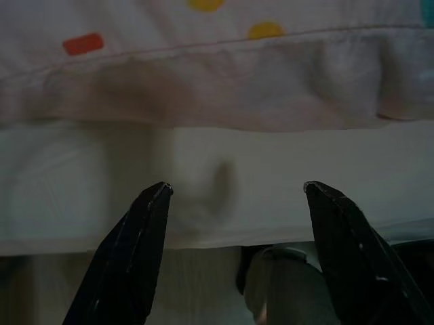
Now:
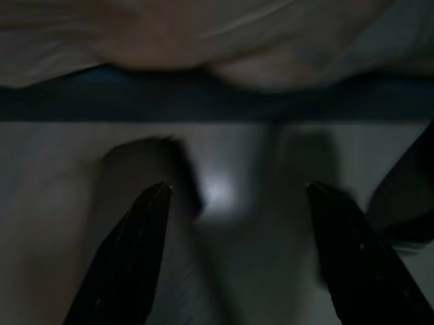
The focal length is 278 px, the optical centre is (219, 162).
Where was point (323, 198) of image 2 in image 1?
on the gripper
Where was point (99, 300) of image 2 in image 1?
on the gripper
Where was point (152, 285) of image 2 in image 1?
on the gripper
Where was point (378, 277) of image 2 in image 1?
on the gripper
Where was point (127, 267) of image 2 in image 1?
on the gripper
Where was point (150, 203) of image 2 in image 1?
on the gripper
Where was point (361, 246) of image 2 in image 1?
on the gripper
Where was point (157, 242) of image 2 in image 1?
on the gripper
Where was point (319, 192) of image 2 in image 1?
on the gripper
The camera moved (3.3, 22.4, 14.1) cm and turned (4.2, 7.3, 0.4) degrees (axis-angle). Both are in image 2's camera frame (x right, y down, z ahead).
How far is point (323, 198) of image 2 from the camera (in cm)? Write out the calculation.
Match in image 1: it moves with the camera, so can't triangulate
Depth ~ 9.7 cm
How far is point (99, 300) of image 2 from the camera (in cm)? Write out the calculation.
Match in image 1: it moves with the camera, so can't triangulate
Depth ~ 6.3 cm
